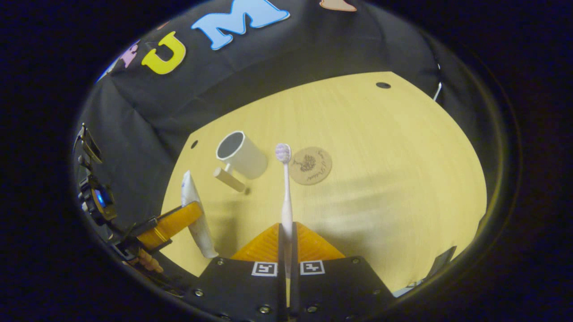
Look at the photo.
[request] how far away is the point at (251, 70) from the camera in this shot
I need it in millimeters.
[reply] around 494 mm
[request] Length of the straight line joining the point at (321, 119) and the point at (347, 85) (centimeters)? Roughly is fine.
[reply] around 26 cm
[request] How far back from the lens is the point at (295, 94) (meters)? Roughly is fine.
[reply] around 0.54 m
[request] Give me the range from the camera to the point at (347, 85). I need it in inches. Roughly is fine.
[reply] around 18 in
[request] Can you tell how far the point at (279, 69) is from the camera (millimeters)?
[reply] around 486 mm
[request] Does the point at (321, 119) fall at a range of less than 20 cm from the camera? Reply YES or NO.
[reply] NO
